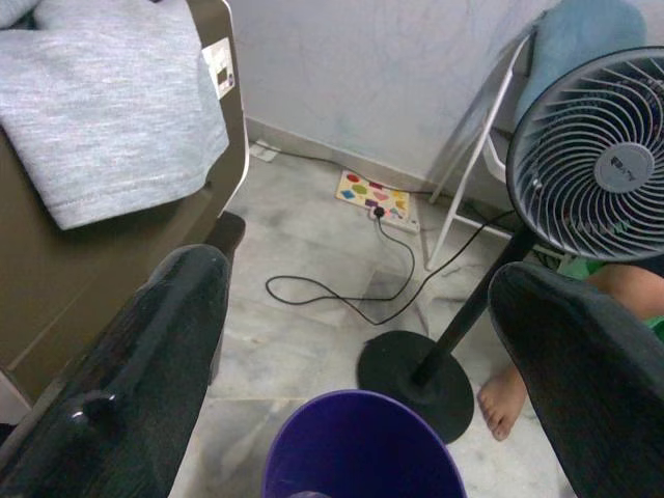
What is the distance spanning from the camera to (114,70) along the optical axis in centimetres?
23.8

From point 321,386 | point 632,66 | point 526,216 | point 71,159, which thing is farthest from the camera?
point 321,386

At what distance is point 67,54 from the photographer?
0.738ft

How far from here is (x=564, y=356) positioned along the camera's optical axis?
74mm

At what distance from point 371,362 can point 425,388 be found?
0.141 m

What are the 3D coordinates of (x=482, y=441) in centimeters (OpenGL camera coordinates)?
(35.1, -44.8, -96.9)

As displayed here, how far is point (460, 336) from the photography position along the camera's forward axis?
2.869 ft

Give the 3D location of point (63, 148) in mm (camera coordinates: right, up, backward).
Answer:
(-134, 50, -210)

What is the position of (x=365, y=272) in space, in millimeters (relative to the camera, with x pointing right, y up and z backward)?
(100, -72, -1253)

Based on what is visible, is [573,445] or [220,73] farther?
[220,73]

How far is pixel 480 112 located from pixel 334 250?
0.696 meters

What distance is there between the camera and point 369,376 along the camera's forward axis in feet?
3.222

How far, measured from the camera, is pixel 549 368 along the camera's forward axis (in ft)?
0.260

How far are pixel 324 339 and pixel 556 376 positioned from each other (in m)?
0.992

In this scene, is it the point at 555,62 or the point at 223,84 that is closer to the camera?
the point at 223,84

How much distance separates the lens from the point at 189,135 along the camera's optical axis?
280 millimetres

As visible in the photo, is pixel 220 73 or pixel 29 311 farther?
pixel 220 73

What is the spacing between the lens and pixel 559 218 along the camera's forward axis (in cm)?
56.1

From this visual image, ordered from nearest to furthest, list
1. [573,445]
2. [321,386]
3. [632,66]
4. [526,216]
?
[573,445]
[632,66]
[526,216]
[321,386]

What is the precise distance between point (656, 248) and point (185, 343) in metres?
0.629

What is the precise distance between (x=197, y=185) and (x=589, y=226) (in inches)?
19.76

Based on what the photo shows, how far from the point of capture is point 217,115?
347 mm

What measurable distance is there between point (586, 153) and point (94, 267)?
546 millimetres
